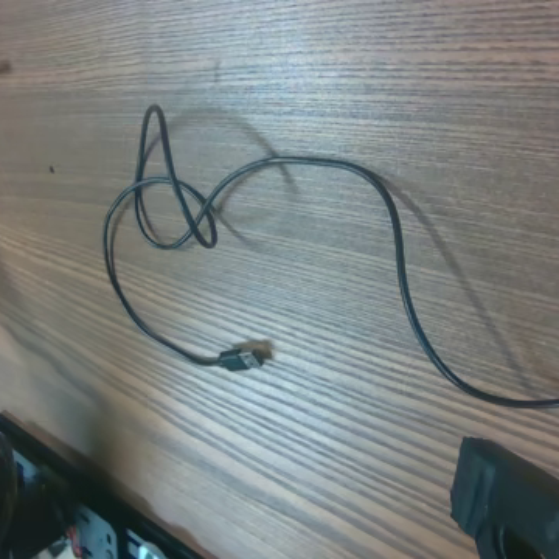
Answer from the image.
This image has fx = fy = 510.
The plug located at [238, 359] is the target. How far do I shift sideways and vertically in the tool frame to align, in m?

0.003 meters to the left; 0.104 meters down

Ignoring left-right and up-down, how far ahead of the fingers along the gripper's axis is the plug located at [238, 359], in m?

0.192 meters

